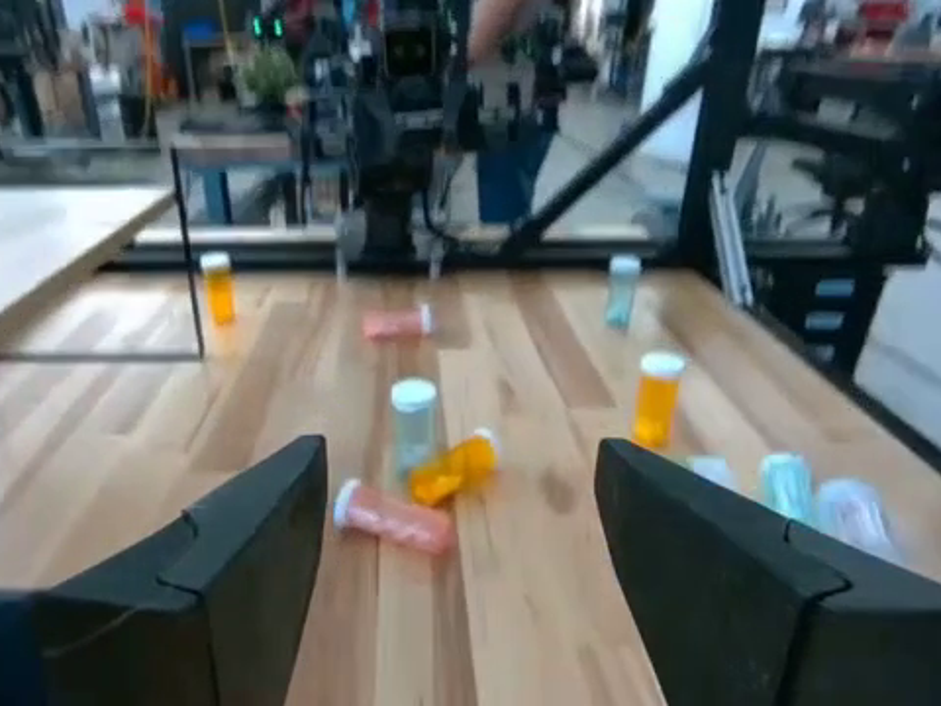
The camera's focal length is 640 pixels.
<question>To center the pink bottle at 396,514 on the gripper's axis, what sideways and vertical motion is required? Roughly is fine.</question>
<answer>Move the gripper 0.02m left and 0.15m down.</answer>
